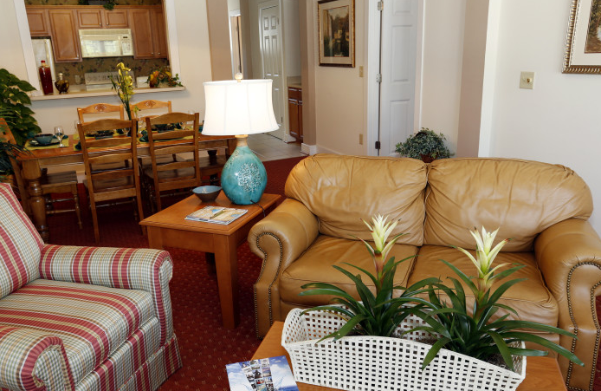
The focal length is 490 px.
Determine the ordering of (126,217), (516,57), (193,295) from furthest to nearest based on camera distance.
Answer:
(126,217) > (516,57) > (193,295)

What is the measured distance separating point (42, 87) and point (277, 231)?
178 inches

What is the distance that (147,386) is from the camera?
209 centimetres

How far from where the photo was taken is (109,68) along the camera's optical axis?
26.2 feet

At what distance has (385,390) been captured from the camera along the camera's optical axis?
1564 millimetres

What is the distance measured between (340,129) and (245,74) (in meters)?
3.86

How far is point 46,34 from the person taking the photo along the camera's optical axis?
7298mm

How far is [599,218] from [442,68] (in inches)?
73.3

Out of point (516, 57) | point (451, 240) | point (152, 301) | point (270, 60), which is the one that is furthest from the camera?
point (270, 60)

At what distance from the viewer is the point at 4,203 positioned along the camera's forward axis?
7.03ft

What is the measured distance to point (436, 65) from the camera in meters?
4.50

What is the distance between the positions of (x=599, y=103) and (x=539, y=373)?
2196 millimetres

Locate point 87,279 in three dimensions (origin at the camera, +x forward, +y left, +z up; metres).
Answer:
(2.17, 0.96, -0.38)

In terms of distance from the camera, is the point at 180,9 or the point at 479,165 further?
the point at 180,9

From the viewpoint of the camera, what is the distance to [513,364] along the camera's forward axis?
1.44 meters

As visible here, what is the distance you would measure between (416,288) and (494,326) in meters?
0.25

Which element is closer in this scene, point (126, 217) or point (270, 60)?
point (126, 217)

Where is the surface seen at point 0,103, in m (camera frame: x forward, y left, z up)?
(4.94, 3.09, 0.95)

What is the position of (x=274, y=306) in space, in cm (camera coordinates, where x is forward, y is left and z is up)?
(241, 13, -55)

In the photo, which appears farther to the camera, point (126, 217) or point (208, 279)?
point (126, 217)

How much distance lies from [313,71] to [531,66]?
3567 mm

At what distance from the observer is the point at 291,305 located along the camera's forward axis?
237 cm

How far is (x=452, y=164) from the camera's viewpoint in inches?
105
